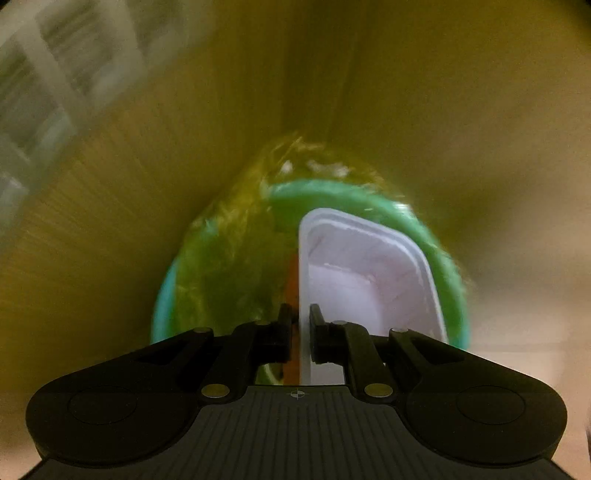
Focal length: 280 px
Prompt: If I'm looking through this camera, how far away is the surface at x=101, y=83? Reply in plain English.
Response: Its depth is about 81 millimetres.

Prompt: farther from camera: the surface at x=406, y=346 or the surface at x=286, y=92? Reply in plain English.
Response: The surface at x=286, y=92 is the farther one.

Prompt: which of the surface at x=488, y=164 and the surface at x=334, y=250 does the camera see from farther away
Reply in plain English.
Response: The surface at x=334, y=250, it's more distant.

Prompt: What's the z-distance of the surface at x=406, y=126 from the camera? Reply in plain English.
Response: Approximately 175 millimetres.

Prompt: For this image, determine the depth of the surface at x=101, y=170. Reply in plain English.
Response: 113 millimetres, roughly.

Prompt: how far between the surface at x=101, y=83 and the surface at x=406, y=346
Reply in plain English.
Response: 155 millimetres or so.

